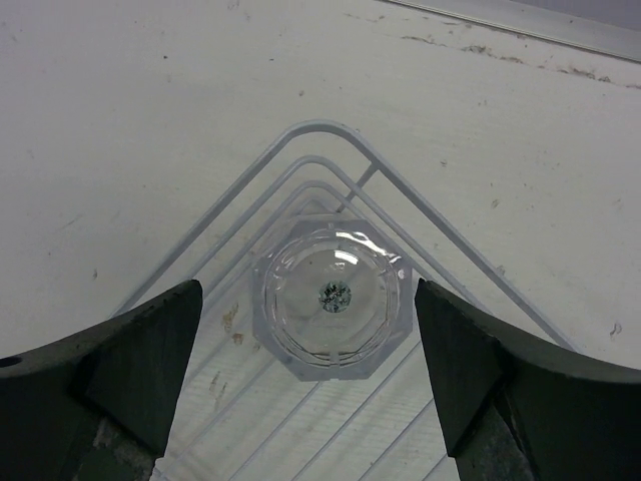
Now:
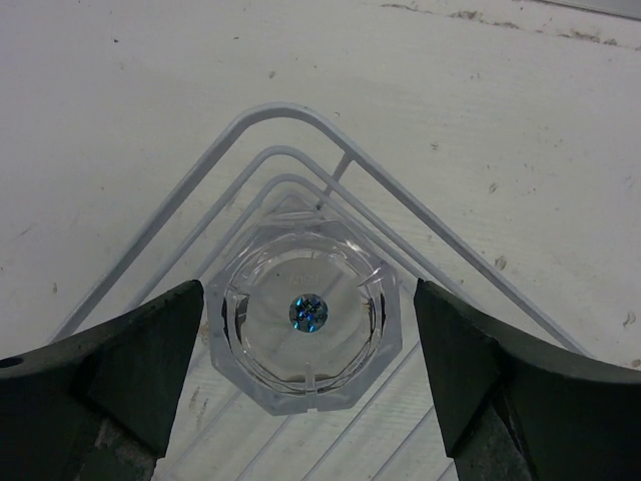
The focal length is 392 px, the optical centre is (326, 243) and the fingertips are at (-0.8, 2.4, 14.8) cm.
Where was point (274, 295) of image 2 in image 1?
[307, 279]
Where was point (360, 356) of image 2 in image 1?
[375, 337]
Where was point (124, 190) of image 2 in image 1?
[164, 190]
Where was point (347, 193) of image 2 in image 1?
[368, 199]
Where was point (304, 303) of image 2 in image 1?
[332, 288]
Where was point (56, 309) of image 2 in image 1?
[99, 293]
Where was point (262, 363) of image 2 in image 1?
[294, 337]
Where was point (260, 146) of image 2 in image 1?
[296, 155]
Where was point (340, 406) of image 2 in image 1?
[357, 376]
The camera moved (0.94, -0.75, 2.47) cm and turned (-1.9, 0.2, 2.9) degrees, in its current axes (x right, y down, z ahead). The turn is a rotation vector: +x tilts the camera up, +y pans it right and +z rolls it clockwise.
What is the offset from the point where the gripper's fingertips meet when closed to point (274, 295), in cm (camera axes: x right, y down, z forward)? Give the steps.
In image 1: (307, 279)
Lens distortion: small
Corrected for the turn = (307, 279) rotated by (1.9, -0.2, -2.9) degrees = (307, 267)
Disparity in x = 307 - 274 = 33 px
Pixels from centre = 307 - 326 = -19 px
Depth = (focal length * move right - pixels from centre * move ahead) / disparity = (392 * 0.94 - (-19) * 2.47) / 33 = (368.48 - (-46.93)) / 33 = 415.41 / 33 = 12.6 cm
Right of the camera = (x - centre x) * depth / focal length = (274 - 326) * 12.6 / 392 = -1.7 cm
Down from the camera = (y - centre y) * depth / focal length = (295 - 243) * 12.6 / 392 = 1.7 cm
Offset = (right, down, depth) - fingertips = (-1.7, 1.7, 12.6) - (-0.8, 2.4, 14.8) = (-0.9, -0.7, -2.2) cm
Between the fingers? no
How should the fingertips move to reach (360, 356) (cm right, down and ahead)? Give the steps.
In image 1: (375, 337)
Lens distortion: small
Corrected for the turn = (375, 337) rotated by (1.9, -0.2, -2.9) degrees = (378, 321)
Disparity in y = 321 - 356 = -35 px
Pixels from centre = 321 - 243 = 78 px
Depth = (focal length * move down - pixels from centre * move ahead) / disparity = (392 * (-0.75) - 78 * 2.47) / (-35) = (-294 - 192.66) / (-35) = -486.66 / (-35) = 13.9 cm
Right of the camera = (x - centre x) * depth / focal length = (360 - 326) * 13.9 / 392 = 1.2 cm
Down from the camera = (y - centre y) * depth / focal length = (356 - 243) * 13.9 / 392 = 4.0 cm
Offset = (right, down, depth) - fingertips = (1.2, 4.0, 13.9) - (-0.8, 2.4, 14.8) = (2.0, 1.6, -0.9) cm
Between the fingers? yes
